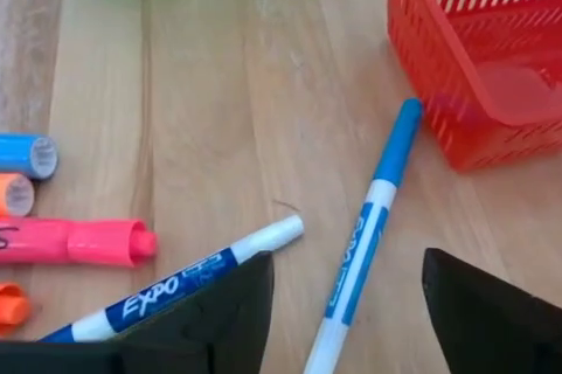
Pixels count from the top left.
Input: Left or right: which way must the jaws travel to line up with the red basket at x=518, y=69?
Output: right
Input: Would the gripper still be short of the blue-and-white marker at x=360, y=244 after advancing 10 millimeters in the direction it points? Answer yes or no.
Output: Yes.
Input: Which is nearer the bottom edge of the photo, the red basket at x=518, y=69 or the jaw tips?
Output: The jaw tips.
